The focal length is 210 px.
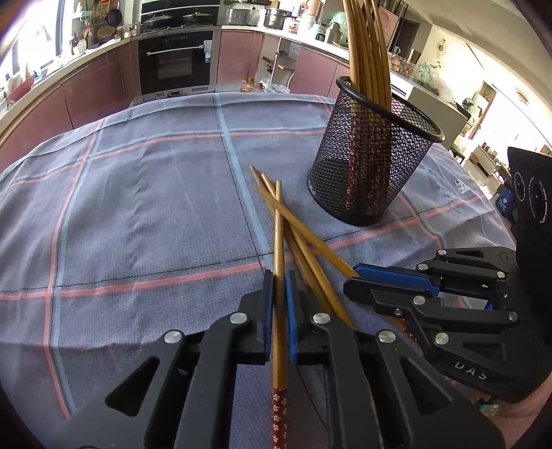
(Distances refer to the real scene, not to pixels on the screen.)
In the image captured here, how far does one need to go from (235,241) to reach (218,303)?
43 millimetres

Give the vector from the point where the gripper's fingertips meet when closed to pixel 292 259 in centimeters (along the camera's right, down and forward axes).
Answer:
(1.0, -1.1, 1.0)

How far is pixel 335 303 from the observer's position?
12.1 centimetres

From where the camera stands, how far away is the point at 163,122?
0.661 feet

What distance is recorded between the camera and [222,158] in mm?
187

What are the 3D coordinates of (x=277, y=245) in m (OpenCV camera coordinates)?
(0.000, 0.014, 0.135)

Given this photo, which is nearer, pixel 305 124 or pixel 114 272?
pixel 114 272

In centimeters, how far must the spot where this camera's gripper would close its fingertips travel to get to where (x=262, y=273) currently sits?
1.0

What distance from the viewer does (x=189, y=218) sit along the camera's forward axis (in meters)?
0.144

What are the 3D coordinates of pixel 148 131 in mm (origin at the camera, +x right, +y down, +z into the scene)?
(-144, -103, 190)

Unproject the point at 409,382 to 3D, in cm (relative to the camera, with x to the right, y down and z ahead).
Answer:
(4.5, 5.5, 4.6)

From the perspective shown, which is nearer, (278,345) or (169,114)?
(278,345)

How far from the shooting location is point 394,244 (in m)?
0.163

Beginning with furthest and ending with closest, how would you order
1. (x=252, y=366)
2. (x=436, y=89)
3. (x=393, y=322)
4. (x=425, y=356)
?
1. (x=436, y=89)
2. (x=393, y=322)
3. (x=252, y=366)
4. (x=425, y=356)

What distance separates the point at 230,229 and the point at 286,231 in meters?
0.039

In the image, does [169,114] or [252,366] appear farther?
[169,114]

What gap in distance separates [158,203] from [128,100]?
7.243 feet

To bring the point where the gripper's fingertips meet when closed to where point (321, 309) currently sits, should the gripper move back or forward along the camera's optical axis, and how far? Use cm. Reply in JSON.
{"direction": "back", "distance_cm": 4.1}

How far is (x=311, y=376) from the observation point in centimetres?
9.7

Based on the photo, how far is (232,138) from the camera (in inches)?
8.19

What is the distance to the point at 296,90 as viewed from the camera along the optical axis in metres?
1.164

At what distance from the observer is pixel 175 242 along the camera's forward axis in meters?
0.130

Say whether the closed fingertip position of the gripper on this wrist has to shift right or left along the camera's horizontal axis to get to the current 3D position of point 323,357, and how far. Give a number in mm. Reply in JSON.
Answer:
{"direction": "right", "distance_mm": 17}

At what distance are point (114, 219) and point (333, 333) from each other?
162mm

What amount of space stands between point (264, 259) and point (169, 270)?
6.2 centimetres

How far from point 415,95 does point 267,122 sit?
0.604 metres

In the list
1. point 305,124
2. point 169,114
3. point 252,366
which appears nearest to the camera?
point 252,366
